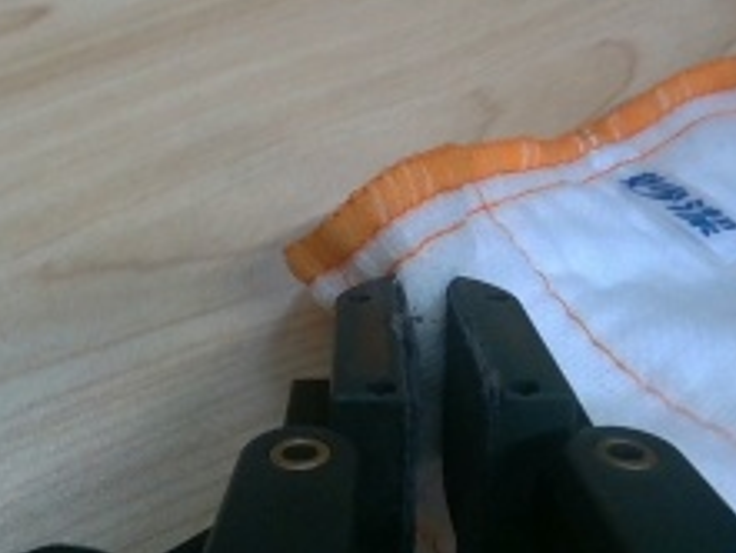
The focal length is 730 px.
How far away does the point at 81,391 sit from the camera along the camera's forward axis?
114 millimetres

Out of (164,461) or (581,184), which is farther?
(581,184)

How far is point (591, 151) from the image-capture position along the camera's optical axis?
0.476 feet

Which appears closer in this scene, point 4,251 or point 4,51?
point 4,251

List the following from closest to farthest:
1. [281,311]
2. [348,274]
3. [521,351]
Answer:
[521,351], [348,274], [281,311]

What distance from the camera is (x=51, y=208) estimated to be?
0.13m

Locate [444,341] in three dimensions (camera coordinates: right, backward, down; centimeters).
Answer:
(1.0, -9.8, 0.9)

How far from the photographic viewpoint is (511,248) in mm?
114

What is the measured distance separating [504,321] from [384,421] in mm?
23

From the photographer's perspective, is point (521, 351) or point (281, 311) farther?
point (281, 311)

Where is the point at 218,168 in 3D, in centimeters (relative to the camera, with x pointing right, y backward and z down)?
(-2.9, -13.9, -2.1)

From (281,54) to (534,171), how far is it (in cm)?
6.0

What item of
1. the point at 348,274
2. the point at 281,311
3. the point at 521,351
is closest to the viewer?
the point at 521,351

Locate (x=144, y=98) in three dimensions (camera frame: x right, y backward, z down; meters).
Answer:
(-0.044, -0.144, -0.035)

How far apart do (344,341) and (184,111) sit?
7.8 centimetres

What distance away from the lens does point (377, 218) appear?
0.340 ft

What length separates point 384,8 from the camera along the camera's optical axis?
168 mm

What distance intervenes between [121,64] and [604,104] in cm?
10.5

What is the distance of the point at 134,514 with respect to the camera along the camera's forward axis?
4.20 inches

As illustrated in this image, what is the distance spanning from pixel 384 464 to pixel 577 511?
0.067 feet

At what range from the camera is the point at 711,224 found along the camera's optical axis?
13.1 centimetres

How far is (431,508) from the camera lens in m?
0.09
